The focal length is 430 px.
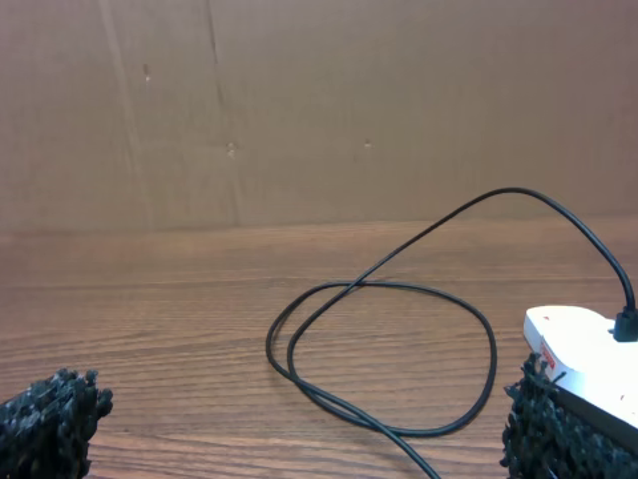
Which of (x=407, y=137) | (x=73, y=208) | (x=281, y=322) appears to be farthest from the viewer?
(x=73, y=208)

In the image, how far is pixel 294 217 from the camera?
0.645m

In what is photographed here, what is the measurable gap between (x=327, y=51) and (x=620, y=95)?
0.371 metres

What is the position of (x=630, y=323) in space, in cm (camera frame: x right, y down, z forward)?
(20.2, 5.5, 28.3)

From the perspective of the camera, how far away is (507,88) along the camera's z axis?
551 millimetres

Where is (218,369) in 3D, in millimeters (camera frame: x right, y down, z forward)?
(-87, 112, 372)

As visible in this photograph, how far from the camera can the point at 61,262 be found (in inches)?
22.87

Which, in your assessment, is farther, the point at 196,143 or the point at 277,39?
the point at 196,143

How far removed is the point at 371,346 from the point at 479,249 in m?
0.229

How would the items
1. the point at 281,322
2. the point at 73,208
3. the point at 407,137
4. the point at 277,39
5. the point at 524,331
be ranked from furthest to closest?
the point at 73,208
the point at 407,137
the point at 277,39
the point at 281,322
the point at 524,331

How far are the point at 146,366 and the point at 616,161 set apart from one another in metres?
0.624

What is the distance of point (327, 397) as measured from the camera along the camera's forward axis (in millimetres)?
324

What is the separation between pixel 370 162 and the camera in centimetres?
60.3

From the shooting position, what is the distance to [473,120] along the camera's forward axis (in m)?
0.570

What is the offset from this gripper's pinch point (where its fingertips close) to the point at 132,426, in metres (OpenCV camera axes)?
(-0.138, 0.107, 0.226)

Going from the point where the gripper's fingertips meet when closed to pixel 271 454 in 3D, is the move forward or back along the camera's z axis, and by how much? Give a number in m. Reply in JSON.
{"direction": "forward", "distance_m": 0.199}

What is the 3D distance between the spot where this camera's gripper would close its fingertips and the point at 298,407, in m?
0.252

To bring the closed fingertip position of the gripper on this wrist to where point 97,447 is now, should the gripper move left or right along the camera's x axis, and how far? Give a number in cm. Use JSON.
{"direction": "left", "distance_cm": 15.7}

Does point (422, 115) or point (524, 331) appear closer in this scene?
point (524, 331)

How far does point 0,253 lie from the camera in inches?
24.54

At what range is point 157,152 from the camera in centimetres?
61.6

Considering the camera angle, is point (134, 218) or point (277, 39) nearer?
point (277, 39)

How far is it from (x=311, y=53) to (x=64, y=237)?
18.53 inches

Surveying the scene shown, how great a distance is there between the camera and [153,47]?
557 mm

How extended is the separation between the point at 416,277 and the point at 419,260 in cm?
4.1

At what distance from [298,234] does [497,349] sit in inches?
12.42

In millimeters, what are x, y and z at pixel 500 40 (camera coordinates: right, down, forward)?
(221, -243, 528)
